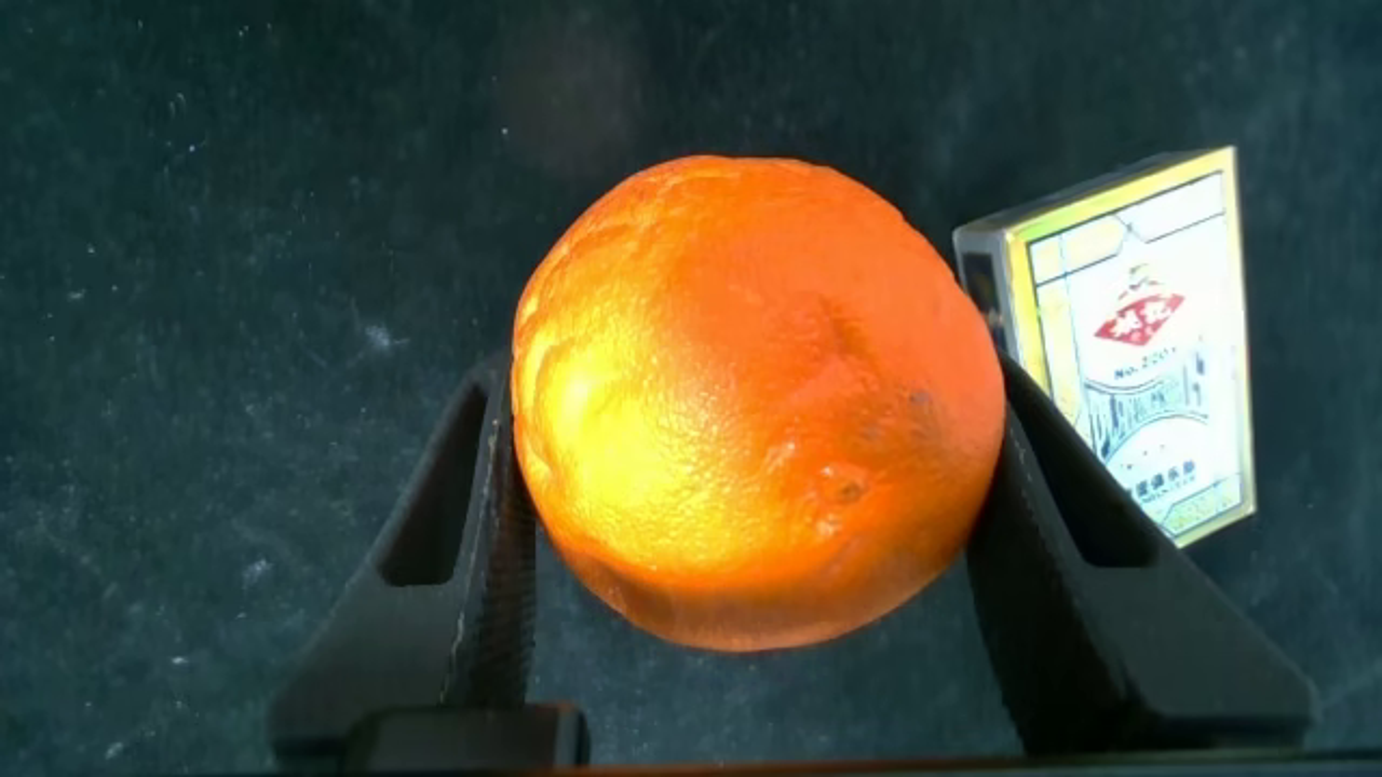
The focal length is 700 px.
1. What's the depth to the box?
About 15.4 centimeters from the camera.
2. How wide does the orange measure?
Looks like 6.3 centimeters.
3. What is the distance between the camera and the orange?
Around 7.7 centimeters.
